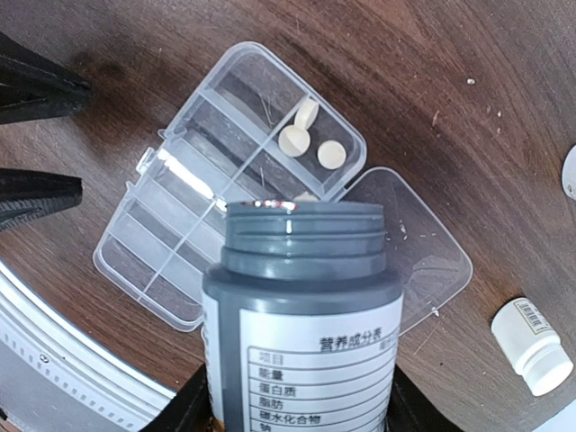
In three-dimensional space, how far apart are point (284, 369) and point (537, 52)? 16.7cm.
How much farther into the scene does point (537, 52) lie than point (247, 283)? 4.2cm.
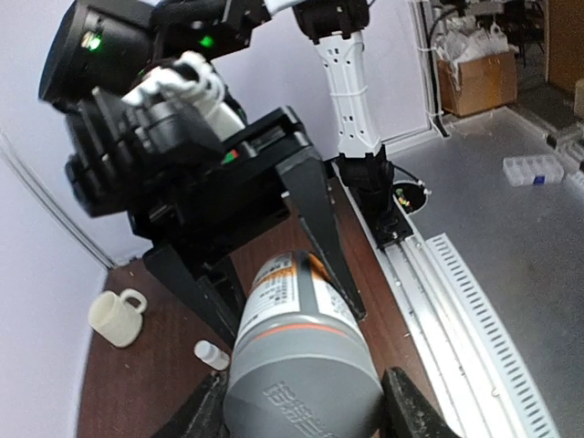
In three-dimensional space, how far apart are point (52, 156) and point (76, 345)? 47.4cm.
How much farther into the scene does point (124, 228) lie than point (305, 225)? 63.9cm.
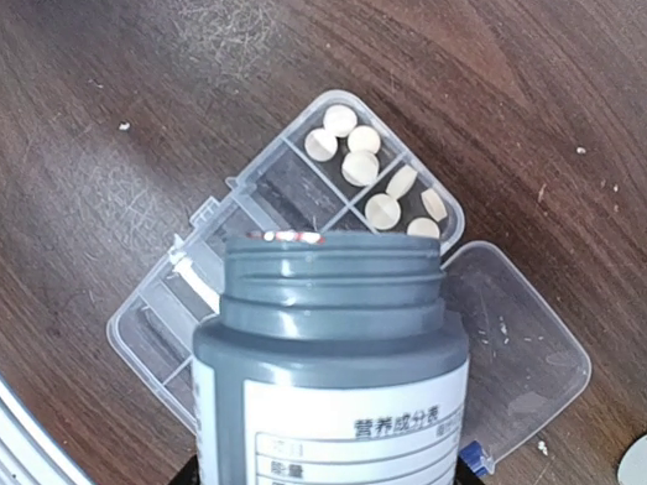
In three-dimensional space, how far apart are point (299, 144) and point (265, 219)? 3.0cm.
